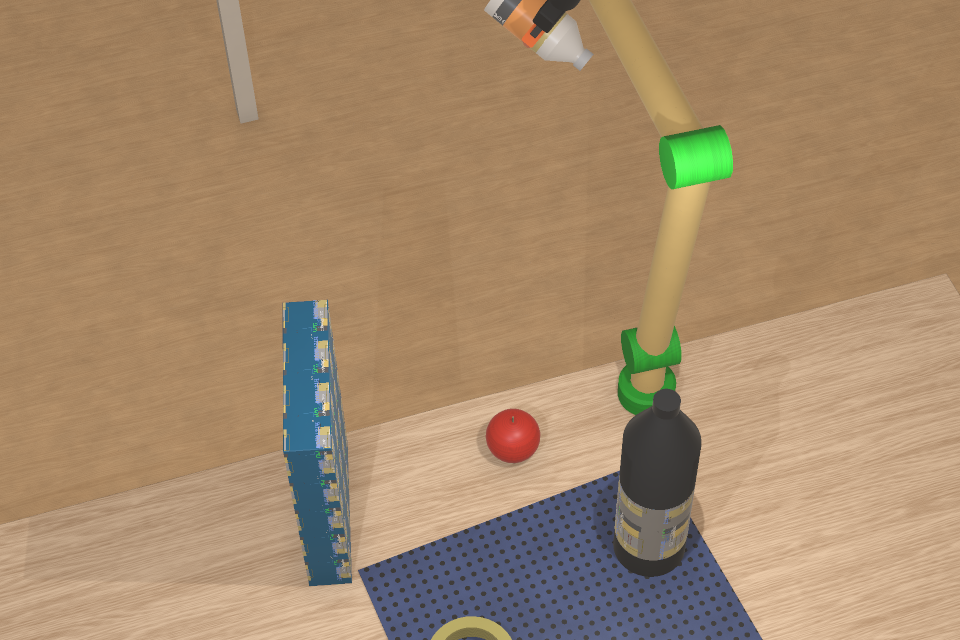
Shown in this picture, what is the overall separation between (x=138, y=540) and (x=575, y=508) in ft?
1.78

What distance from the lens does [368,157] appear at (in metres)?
3.67

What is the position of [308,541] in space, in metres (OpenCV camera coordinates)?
(-0.199, 0.257, 1.994)

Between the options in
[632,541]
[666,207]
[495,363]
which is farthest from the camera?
[495,363]

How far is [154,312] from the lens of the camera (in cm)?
342.5

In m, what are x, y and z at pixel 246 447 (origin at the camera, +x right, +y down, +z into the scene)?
(-0.439, 0.240, 3.225)

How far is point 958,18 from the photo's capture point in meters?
3.91

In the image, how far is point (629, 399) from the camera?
220.2 centimetres

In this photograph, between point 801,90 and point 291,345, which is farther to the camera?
point 801,90

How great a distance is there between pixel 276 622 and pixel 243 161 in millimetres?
1786

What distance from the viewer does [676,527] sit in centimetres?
199.7

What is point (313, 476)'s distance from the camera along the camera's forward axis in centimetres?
188.5

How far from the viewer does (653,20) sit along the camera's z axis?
154.29 inches

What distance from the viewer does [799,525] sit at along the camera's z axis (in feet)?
6.96

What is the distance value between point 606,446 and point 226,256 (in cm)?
151.0

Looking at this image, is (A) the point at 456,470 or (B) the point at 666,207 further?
(A) the point at 456,470

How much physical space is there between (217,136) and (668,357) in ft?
5.99

